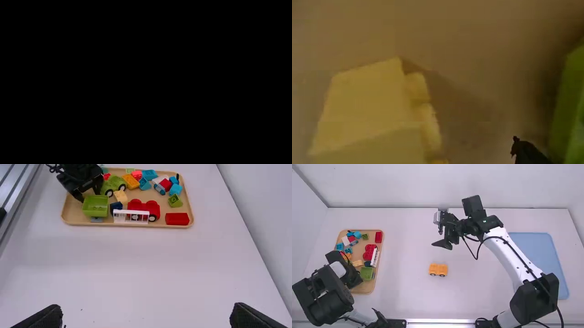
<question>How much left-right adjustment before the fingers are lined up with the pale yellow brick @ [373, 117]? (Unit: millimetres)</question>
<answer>13 to the left</answer>
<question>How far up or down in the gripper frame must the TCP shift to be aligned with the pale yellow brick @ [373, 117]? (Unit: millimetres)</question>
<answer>35 up</answer>
